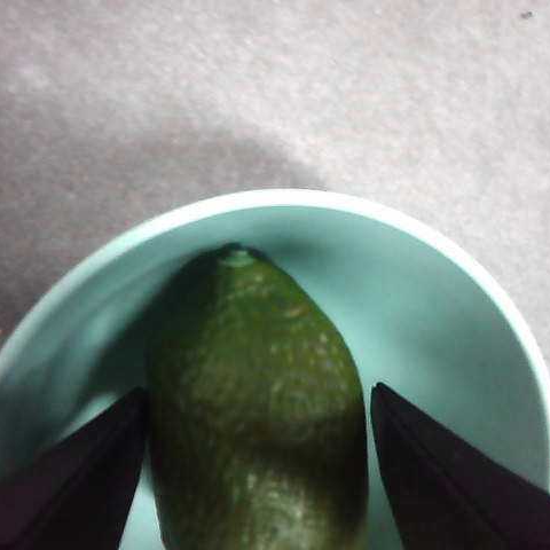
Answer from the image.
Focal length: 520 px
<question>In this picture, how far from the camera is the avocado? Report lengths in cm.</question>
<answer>9.6 cm.</answer>
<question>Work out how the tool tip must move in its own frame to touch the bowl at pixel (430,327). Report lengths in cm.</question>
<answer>4.1 cm to the right, 1.4 cm up and 1.1 cm forward.</answer>
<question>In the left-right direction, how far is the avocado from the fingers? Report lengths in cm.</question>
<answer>0.2 cm to the left.</answer>
